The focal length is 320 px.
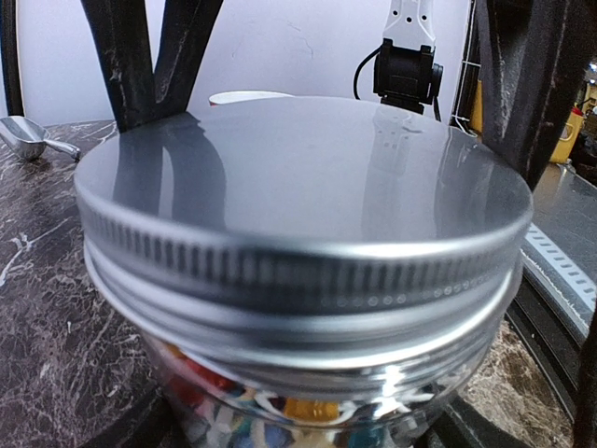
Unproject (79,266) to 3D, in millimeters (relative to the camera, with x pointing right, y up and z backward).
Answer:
(-137, -27, -176)

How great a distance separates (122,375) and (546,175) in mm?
630

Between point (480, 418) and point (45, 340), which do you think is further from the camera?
point (45, 340)

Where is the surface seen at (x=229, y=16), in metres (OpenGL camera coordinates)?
(-0.114, 0.387, -0.500)

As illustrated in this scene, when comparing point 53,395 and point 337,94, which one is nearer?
point 53,395

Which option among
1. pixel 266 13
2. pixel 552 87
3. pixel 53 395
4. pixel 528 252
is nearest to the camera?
pixel 552 87

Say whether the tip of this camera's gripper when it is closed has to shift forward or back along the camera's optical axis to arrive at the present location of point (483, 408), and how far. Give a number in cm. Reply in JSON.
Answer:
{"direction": "forward", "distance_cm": 2.1}

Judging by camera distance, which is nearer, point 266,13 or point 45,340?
point 45,340

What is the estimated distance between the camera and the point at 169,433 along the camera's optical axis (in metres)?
0.08

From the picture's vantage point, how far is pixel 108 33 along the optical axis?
2.13 inches

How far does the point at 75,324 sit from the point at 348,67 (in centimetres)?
60.8

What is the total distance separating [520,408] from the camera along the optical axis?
110 mm

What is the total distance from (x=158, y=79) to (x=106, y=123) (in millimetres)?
511

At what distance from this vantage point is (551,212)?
297mm

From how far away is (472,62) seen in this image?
0.55 m

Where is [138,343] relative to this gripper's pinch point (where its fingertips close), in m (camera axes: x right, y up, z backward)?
(-0.076, -0.003, -0.043)

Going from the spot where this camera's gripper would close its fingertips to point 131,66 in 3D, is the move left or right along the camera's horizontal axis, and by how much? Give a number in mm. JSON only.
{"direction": "left", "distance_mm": 39}

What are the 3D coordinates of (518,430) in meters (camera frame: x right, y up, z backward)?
(0.105, -0.094, -0.100)

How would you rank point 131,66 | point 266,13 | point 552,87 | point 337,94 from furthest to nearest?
1. point 337,94
2. point 266,13
3. point 131,66
4. point 552,87

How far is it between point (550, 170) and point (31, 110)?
3.640 ft

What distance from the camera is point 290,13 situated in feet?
1.66

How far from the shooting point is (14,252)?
17.7 cm

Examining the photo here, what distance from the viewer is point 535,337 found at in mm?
148

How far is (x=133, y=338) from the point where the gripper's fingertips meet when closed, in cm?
9.1

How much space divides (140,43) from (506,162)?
86mm

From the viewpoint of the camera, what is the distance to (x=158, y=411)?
2.80 inches

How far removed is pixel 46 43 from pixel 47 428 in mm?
737
